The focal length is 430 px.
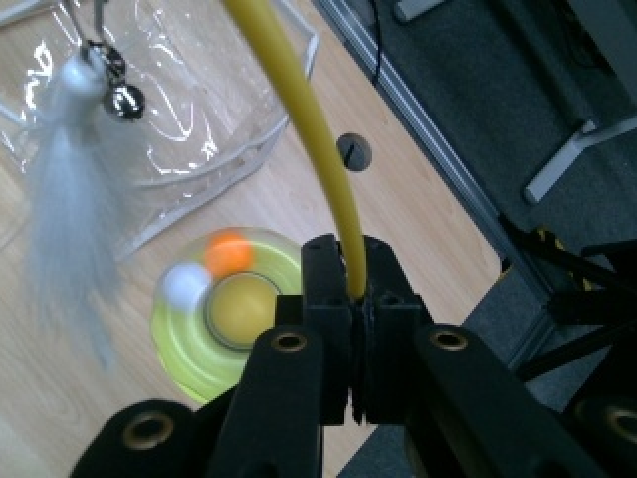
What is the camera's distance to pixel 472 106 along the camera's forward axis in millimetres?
1530

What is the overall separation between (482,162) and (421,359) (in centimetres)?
156.5

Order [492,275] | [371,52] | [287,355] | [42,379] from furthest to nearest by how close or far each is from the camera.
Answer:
1. [371,52]
2. [492,275]
3. [42,379]
4. [287,355]

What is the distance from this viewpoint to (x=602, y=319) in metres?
1.366

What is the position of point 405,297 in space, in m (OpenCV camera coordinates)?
(0.016, 0.011, 0.082)

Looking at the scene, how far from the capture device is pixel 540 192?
1.548 metres

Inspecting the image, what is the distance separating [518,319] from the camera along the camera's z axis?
143.6 centimetres

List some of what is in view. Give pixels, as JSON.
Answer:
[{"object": "small bell", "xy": [126, 102]}, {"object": "curved yellow wire", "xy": [311, 120]}]

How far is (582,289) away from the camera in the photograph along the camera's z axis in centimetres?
146.8

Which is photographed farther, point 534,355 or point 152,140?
point 534,355

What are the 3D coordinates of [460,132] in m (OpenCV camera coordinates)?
(0.486, -0.365, 1.491)

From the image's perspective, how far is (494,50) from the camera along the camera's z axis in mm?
1618

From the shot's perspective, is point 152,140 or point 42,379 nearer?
point 42,379

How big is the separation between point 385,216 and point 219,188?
0.201m

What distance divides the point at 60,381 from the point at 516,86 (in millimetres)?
1733

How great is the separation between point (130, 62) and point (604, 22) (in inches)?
61.10

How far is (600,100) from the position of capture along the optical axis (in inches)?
71.15

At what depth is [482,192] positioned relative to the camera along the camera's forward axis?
1454mm
